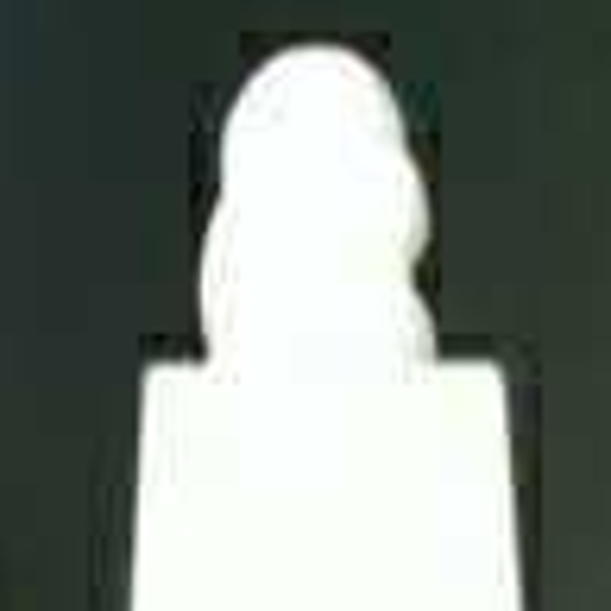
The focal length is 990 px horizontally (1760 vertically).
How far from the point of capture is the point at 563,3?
0.233 metres

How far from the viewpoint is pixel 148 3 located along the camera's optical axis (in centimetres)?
22.7

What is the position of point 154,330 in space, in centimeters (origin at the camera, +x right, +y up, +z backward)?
(-3.1, -0.3, -19.9)

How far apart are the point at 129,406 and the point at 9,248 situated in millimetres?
34

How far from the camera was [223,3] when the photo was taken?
228 mm

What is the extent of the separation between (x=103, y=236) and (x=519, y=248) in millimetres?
87

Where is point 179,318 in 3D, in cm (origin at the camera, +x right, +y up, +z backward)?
(-2.6, -0.1, -20.0)

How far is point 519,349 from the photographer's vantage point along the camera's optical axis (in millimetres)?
202

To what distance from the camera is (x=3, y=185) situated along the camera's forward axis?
0.684 feet

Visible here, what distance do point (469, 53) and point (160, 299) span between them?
0.253 feet

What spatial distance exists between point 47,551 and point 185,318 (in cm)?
3.8

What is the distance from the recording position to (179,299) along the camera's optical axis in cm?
20.2

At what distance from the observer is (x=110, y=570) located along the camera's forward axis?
0.599 ft

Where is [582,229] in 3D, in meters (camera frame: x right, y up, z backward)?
(0.058, 0.009, -0.212)

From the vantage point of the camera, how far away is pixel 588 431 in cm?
19.7

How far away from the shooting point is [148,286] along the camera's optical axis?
20.3 centimetres
